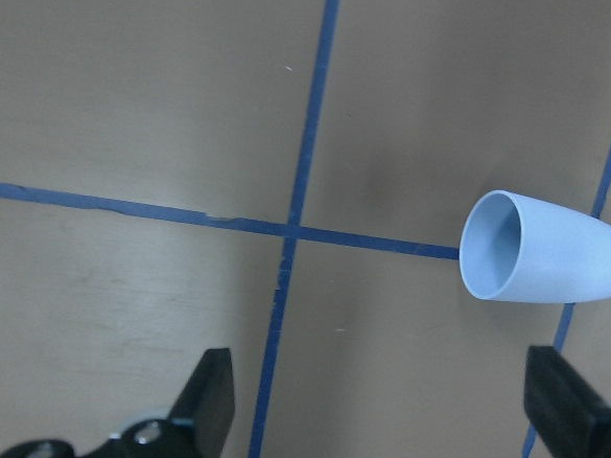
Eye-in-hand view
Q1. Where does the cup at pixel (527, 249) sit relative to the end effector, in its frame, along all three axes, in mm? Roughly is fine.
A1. right by 103 mm / up by 3 mm / forward by 158 mm

